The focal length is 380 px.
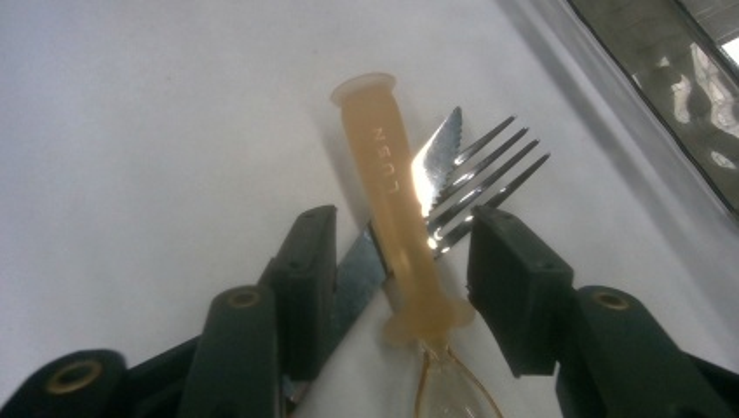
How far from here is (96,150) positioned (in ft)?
0.44

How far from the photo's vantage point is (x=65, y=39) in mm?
148

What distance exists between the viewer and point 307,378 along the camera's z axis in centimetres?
7.4

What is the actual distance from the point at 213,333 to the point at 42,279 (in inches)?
4.13

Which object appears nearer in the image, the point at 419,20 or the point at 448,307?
the point at 448,307

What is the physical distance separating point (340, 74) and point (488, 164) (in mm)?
65

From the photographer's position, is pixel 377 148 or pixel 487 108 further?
pixel 487 108

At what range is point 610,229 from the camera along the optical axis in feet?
0.43

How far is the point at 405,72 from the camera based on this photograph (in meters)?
0.14

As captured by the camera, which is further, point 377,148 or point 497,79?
point 497,79

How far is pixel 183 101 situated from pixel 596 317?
145 mm

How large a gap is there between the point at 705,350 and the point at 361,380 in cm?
10.9

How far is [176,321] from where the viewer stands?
12.0cm

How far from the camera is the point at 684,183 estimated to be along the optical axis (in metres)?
0.13

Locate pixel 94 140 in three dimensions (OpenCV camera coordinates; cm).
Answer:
(-9.9, -2.5, 13.6)

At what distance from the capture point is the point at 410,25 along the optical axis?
15.1cm

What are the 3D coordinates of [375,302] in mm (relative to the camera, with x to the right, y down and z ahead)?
(2, 30, 122)

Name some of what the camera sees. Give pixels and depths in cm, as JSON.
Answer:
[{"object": "serrated knife", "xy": [436, 157], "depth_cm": 13.3}, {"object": "fork", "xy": [490, 180], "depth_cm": 13.4}, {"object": "translucent tan handle", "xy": [389, 175], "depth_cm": 11.1}]
